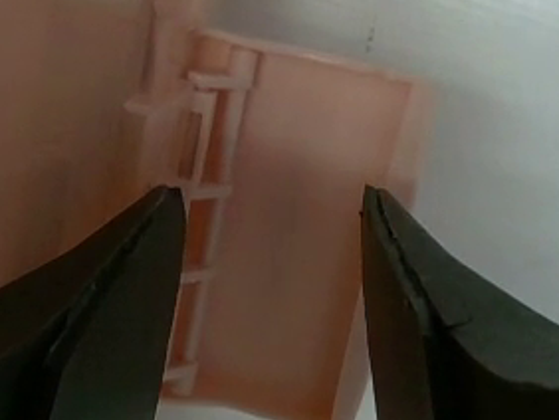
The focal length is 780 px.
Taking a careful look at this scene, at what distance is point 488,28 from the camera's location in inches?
9.89

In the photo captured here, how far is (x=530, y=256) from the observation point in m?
0.275

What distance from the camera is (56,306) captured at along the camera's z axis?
0.090 metres

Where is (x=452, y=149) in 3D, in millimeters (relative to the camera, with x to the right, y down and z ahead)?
(59, -21, 264)

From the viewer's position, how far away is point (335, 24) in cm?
25.5

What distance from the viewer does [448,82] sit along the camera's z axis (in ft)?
0.848

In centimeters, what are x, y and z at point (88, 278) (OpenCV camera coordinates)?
(-2.4, 0.8, 9.9)

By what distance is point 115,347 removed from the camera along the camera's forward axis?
10.2 centimetres

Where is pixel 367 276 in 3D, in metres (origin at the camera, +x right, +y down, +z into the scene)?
(0.016, 0.011, 0.139)

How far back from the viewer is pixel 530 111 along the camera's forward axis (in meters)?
0.259

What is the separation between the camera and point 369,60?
0.840 feet

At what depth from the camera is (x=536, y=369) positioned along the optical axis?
6.8 centimetres
